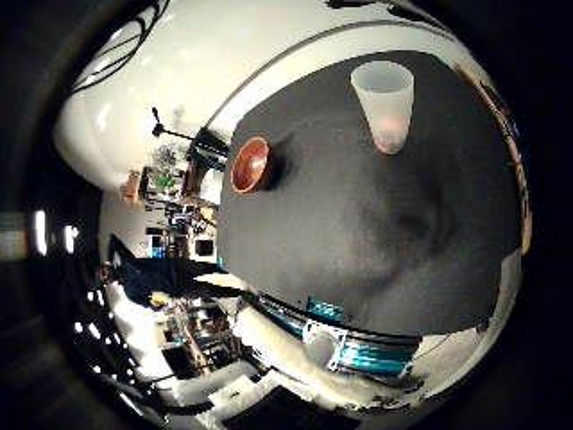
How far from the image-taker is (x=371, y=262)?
0.806 ft

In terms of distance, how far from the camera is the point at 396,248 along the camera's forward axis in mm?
220

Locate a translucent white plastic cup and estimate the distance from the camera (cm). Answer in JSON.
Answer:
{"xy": [385, 104], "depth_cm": 12.1}

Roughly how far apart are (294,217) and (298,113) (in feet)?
1.29

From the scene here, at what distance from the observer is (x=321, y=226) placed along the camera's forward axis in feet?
1.09

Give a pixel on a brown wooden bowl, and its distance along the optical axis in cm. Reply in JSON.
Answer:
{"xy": [249, 163], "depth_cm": 48.7}

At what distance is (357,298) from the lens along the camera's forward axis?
9.76 inches

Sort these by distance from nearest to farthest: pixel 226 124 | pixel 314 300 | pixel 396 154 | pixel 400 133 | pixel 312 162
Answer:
pixel 400 133 → pixel 396 154 → pixel 314 300 → pixel 312 162 → pixel 226 124

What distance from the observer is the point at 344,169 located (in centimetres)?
31.3

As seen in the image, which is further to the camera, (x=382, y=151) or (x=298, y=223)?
(x=298, y=223)

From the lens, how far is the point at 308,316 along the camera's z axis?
39.3 centimetres

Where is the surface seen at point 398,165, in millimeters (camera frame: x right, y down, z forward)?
(234, -98, 231)

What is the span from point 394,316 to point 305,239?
0.921 ft

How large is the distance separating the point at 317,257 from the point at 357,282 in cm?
10.9

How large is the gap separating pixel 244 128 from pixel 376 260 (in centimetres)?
87.3

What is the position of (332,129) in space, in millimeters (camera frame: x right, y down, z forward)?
(129, -237, 348)

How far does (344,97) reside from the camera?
0.33 metres

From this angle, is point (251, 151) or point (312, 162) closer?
point (312, 162)

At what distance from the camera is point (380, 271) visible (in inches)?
9.09

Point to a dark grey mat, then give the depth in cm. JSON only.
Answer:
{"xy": [376, 242], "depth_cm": 24.6}
